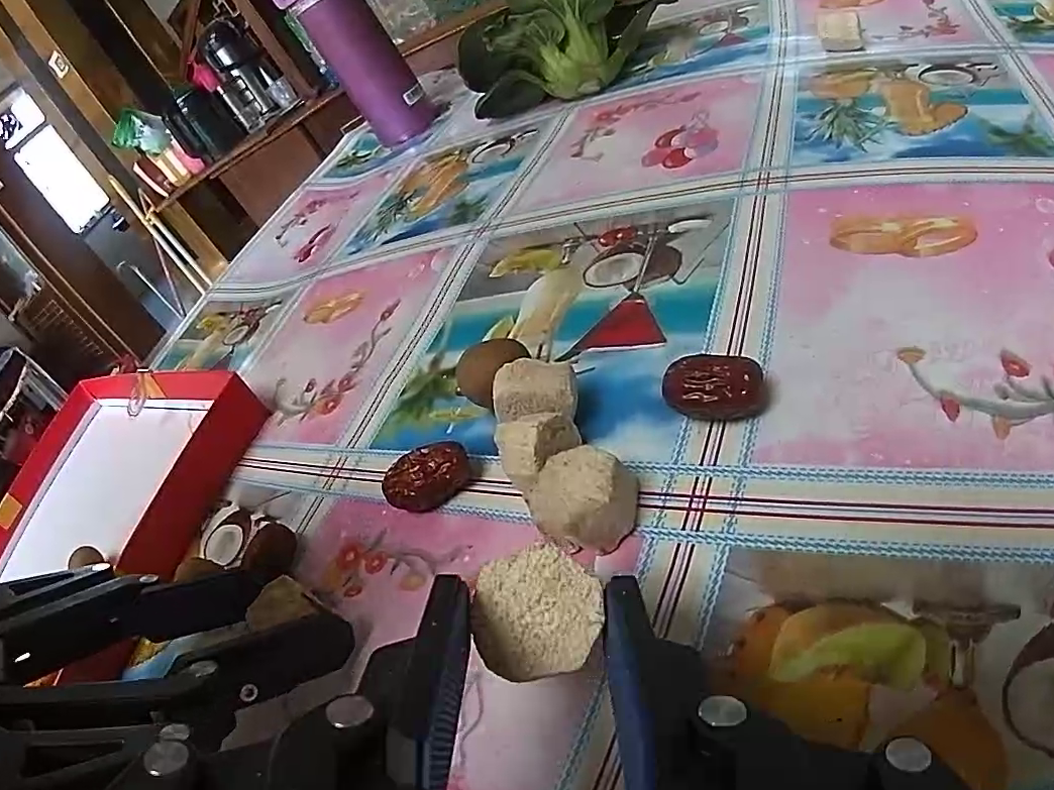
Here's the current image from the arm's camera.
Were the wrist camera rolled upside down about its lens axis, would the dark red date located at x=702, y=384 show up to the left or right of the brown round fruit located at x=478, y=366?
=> left
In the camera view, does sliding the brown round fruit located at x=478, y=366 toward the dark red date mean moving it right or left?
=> right
